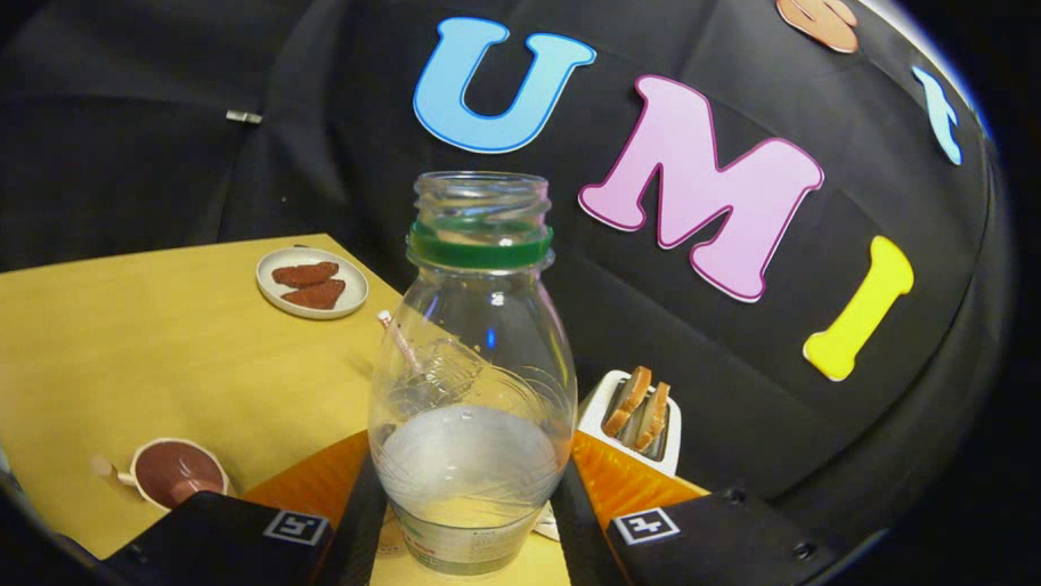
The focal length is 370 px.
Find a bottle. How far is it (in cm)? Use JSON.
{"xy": [476, 390], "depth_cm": 8.4}
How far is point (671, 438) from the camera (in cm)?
31.8
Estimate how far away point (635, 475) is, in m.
0.093
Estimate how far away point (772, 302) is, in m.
0.466
